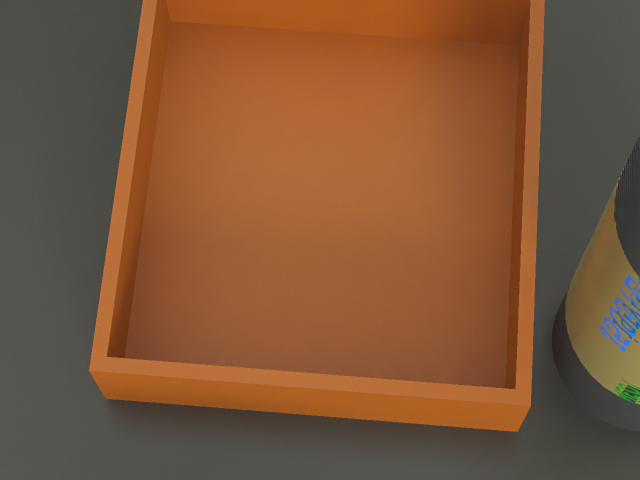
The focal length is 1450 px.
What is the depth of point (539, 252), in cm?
64.0
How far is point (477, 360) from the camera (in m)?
0.620
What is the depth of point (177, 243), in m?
0.640
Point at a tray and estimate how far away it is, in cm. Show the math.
Position in the image: (328, 210)
Opposite edges: (114, 201), (536, 216)
Span in the image = √((536 - 114)² + (216 - 201)²) = 422 px
Actual span ≈ 17.5 cm
Depth = focal length · actual span / span in the image = 1450 · 17.5 / 422 = 60.1 cm
